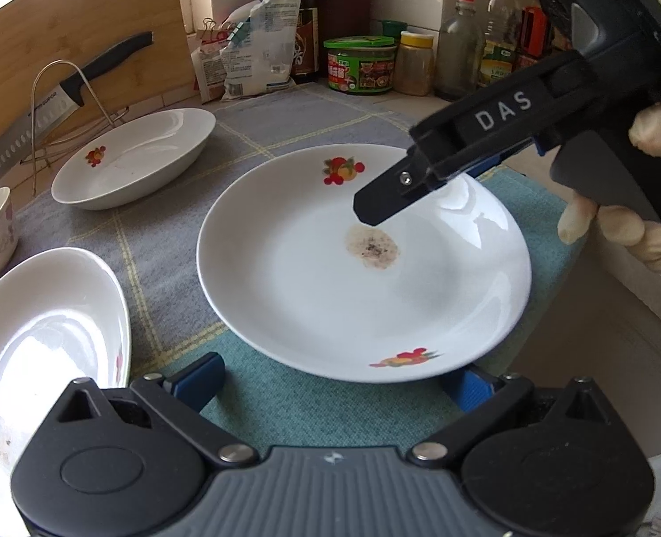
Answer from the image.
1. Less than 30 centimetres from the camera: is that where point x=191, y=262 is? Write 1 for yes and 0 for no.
1
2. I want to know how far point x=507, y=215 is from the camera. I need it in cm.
17.7 centimetres.
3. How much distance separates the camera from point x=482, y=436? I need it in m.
0.064 metres.
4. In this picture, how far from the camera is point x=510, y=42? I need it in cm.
37.6 centimetres.
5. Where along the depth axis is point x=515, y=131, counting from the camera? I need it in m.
0.082 metres.
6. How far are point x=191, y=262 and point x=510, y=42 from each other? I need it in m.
0.550 metres.
